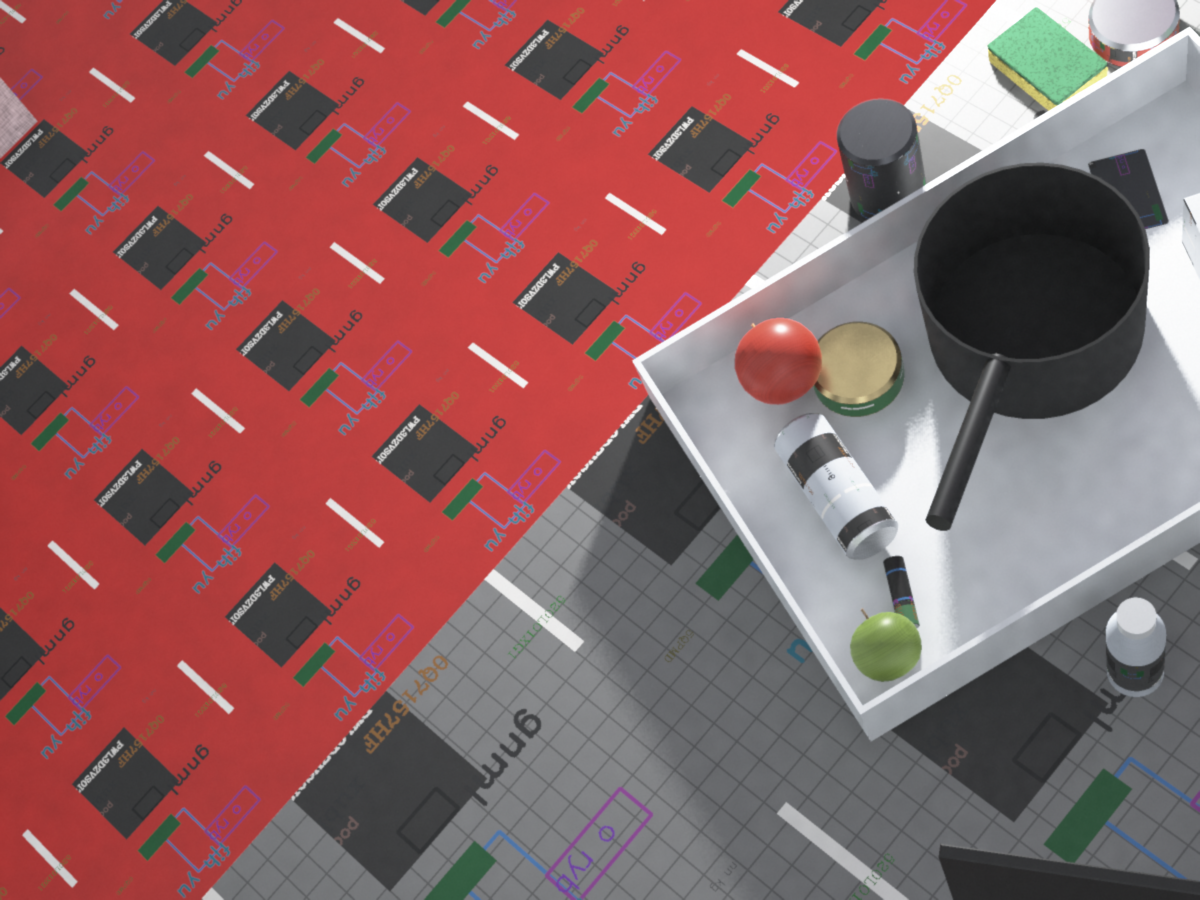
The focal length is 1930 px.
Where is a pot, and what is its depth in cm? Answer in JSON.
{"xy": [1029, 299], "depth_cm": 177.3}
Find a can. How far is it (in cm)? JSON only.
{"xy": [880, 155], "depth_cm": 175.8}
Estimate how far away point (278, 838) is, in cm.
172.9
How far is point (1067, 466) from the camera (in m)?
1.70
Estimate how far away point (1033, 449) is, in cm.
171.3
